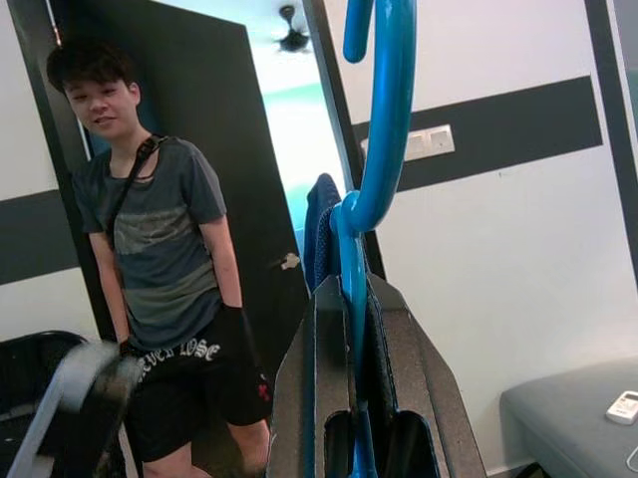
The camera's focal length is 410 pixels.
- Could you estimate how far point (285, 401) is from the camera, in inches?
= 2.7
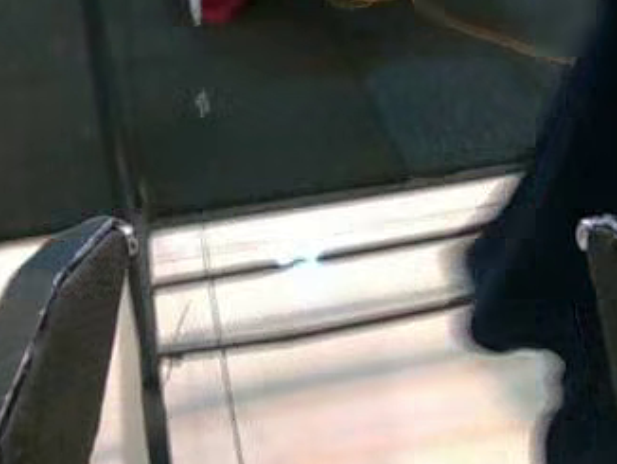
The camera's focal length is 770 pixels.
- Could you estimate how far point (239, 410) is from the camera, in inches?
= 35.7
